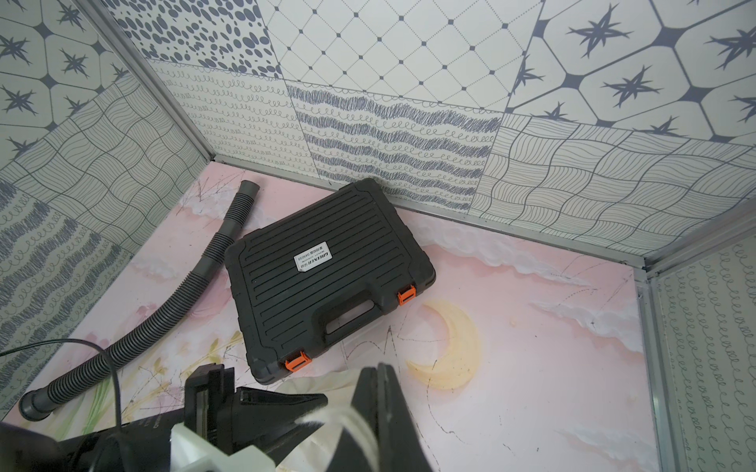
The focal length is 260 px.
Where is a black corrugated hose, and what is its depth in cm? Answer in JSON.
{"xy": [135, 343], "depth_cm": 51.9}
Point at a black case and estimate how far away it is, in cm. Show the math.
Position in the image: (289, 302)
Opposite edges: (239, 322), (401, 221)
Size in pixels = √((401 − 239)² + (322 − 221)²) = 191 px
True size ≈ 35.8 cm
Distance = focal length × true size / size in pixels = 260 × 35.8 / 191 = 48.7 cm
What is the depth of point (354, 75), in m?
0.46
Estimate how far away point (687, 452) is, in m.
0.43
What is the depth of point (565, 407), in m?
0.44
